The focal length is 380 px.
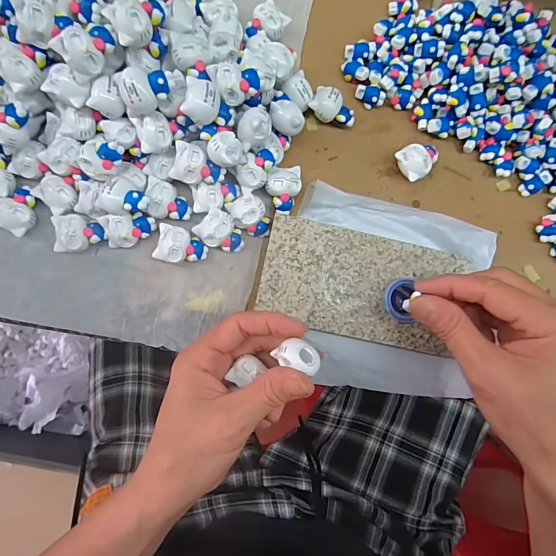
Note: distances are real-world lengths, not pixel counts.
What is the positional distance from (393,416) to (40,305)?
0.36 m

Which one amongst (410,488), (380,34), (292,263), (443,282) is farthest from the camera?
(410,488)

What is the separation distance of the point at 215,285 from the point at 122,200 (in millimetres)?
84

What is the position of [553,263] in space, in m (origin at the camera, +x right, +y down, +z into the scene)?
(0.218, -0.011, 0.296)

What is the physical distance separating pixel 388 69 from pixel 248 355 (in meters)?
0.24

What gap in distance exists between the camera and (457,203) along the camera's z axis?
297 millimetres

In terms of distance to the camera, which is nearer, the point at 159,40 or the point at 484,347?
the point at 484,347

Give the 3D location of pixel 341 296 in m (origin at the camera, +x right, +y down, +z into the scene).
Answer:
(0.044, 0.013, 0.263)

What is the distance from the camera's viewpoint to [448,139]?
0.30 metres

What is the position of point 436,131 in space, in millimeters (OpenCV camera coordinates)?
(122, -113, 290)

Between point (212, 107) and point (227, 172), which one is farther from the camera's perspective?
point (227, 172)

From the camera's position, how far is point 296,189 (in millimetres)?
271

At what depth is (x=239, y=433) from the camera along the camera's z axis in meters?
0.20

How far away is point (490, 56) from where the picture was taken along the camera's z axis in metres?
0.28

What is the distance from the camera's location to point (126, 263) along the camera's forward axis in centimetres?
26.9

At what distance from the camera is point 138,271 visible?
0.27m

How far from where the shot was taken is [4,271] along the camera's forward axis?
0.26m

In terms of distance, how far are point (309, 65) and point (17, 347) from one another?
891 mm

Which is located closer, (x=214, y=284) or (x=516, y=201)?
(x=214, y=284)

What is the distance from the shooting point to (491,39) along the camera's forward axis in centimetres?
27.8

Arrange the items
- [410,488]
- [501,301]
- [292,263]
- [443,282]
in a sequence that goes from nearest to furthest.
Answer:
[501,301]
[443,282]
[292,263]
[410,488]

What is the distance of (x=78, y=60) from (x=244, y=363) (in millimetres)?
204

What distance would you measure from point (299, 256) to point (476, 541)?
0.59 m
